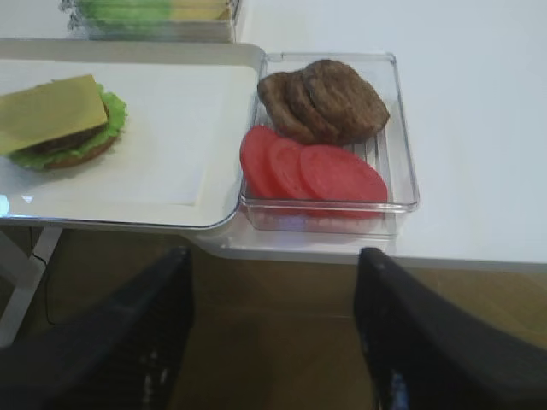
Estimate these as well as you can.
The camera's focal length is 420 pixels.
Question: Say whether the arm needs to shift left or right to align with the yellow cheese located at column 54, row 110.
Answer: left

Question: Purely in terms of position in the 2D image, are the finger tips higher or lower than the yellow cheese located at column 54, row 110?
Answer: lower

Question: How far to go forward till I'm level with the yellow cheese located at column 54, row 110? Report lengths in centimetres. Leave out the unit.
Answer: 27.9

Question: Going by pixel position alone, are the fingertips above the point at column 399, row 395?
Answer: yes

